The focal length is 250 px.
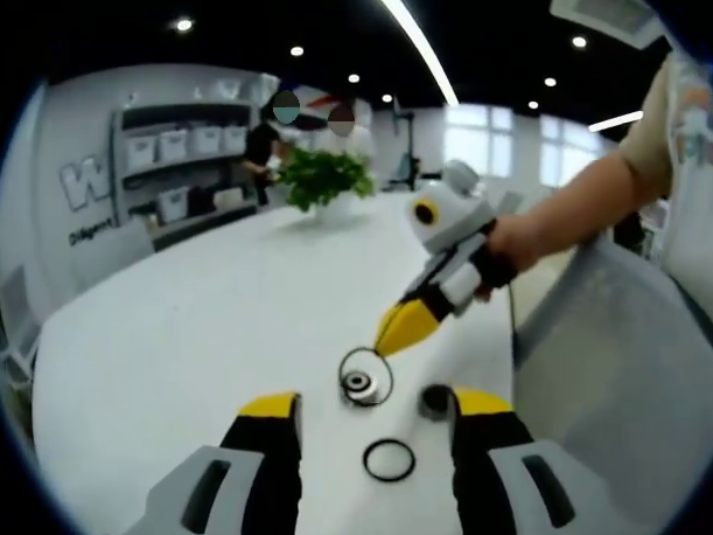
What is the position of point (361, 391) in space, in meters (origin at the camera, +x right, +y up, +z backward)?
(0.004, -0.123, -0.226)

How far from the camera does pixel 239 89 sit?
6.392 feet

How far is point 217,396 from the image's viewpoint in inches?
9.11

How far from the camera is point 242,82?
191.4 centimetres

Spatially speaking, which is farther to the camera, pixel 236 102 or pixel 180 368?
pixel 236 102

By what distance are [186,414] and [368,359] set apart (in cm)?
24.0

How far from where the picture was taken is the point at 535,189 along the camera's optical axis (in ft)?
12.515

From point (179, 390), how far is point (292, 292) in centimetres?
27.7

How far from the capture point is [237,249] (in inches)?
28.72

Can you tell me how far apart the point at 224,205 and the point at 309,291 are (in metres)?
2.192

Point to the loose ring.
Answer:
(390, 460)

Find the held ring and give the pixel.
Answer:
[364,379]

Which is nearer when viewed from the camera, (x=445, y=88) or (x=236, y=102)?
(x=236, y=102)

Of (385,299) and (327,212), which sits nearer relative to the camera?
(385,299)

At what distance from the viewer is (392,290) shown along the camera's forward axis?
454 millimetres

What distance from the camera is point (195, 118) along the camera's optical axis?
1.759m

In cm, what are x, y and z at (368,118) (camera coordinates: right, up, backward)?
(18.3, 279.3, -406.3)

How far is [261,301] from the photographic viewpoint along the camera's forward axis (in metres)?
0.431

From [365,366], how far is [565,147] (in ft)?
18.351
